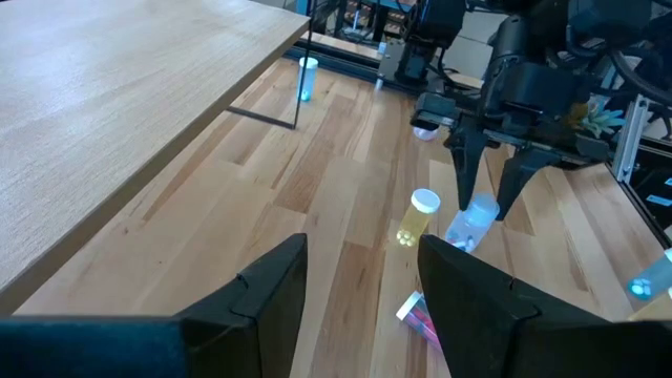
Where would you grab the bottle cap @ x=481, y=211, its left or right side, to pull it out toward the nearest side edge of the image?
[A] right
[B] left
A
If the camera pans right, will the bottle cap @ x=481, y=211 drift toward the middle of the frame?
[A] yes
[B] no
A
